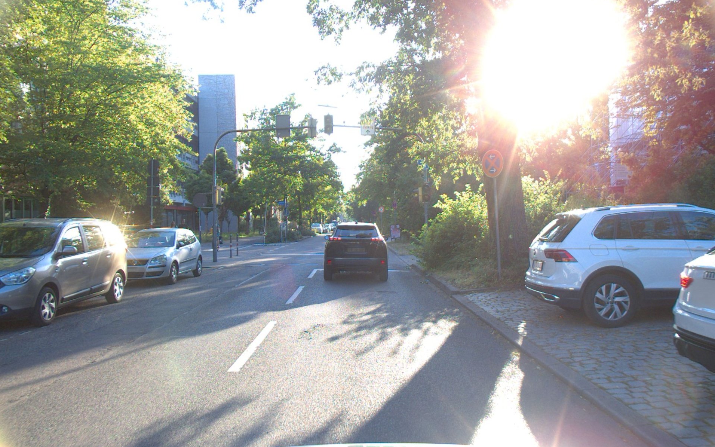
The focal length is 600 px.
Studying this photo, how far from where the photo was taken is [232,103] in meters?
78.7

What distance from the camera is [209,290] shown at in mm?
15059

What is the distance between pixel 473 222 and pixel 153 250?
8885 mm

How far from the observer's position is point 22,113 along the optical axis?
13095 mm

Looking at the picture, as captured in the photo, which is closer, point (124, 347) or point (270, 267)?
point (124, 347)

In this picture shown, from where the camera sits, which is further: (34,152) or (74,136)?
(74,136)

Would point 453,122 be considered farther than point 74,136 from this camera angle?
No

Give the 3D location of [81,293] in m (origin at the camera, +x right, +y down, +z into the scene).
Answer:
(-4.91, 1.19, 10.80)

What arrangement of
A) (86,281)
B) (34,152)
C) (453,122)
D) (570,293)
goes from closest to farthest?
(570,293)
(86,281)
(453,122)
(34,152)

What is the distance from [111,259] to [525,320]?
8064mm

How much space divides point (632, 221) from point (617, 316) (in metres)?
1.54

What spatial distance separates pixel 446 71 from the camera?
10247mm

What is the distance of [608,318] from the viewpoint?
8360mm

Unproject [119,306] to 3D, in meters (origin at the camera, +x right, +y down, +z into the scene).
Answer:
(-4.80, 1.60, 12.22)

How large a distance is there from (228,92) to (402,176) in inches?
1694

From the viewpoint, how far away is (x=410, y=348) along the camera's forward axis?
24.9 feet

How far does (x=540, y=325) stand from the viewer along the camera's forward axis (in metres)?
8.91

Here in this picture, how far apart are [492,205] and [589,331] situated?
238 inches

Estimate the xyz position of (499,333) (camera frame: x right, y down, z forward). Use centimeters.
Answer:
(211, 155, 898)

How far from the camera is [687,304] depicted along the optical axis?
5.06 meters

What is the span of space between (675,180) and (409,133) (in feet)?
20.1

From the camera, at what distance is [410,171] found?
3818 cm

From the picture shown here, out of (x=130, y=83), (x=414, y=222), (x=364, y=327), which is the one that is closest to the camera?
(x=364, y=327)
